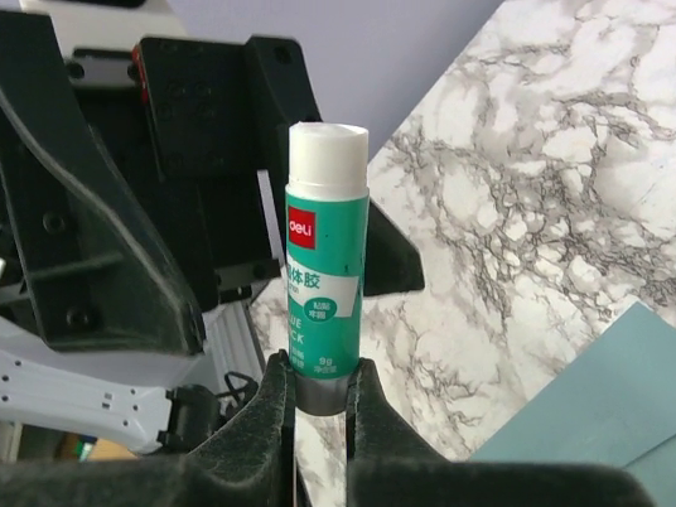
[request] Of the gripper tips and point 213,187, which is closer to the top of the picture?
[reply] point 213,187
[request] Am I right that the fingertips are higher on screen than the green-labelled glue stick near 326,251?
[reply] no
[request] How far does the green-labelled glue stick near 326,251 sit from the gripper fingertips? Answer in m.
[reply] 0.049 metres
